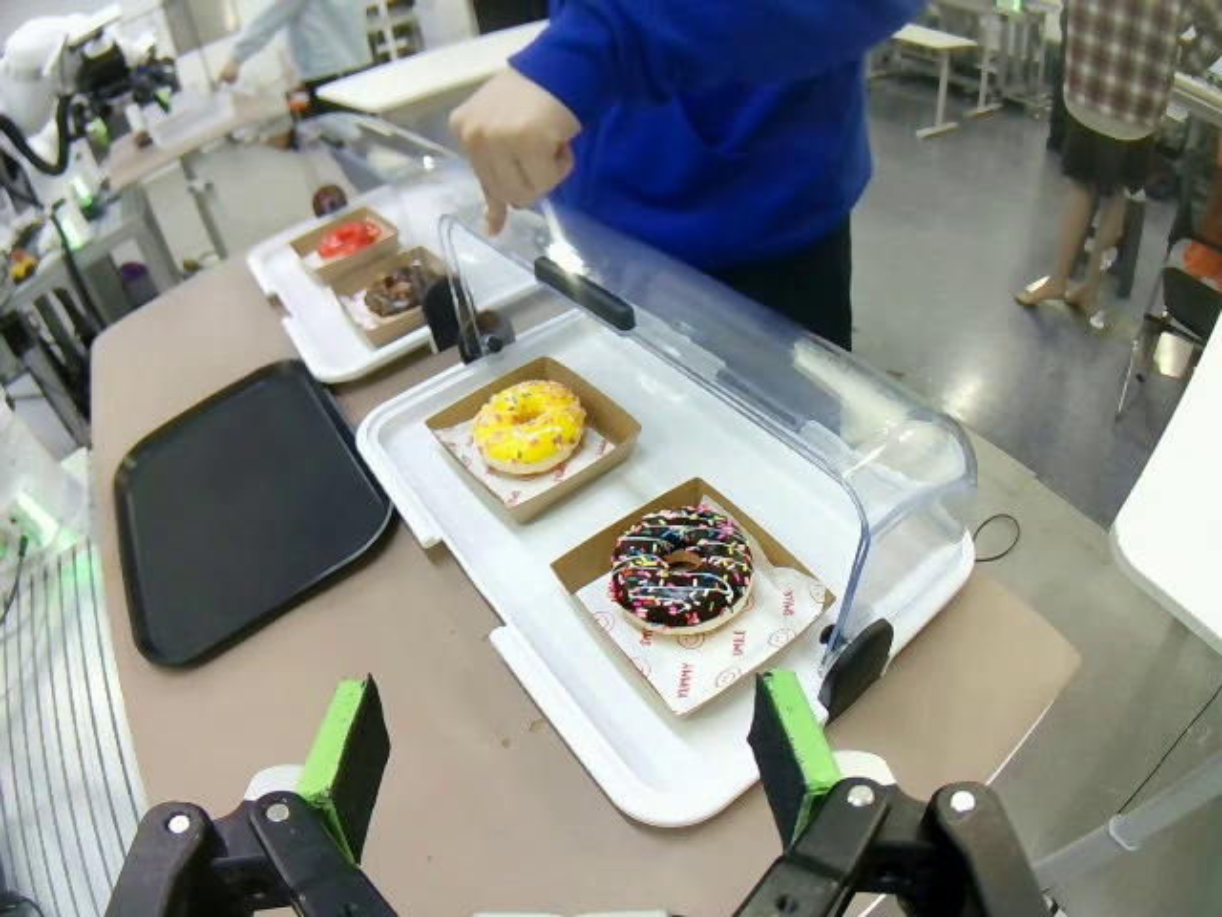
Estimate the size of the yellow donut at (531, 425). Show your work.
Real size ≈ 9.0 cm
Opposite edges: (480, 452), (579, 403)
Size in pixels = sqrt((579 - 480)^2 + (452 - 403)^2) = 110 px
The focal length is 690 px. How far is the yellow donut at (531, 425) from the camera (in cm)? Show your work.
Distance from the camera = focal length * real size / size in pixels = 690 * 9.0 / 110 = 56.5 cm
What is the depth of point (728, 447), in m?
0.56
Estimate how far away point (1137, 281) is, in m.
2.08
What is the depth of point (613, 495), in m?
0.54
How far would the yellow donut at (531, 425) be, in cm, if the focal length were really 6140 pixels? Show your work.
Distance from the camera = focal length * real size / size in pixels = 6140 * 9.0 / 110 = 502.4 cm
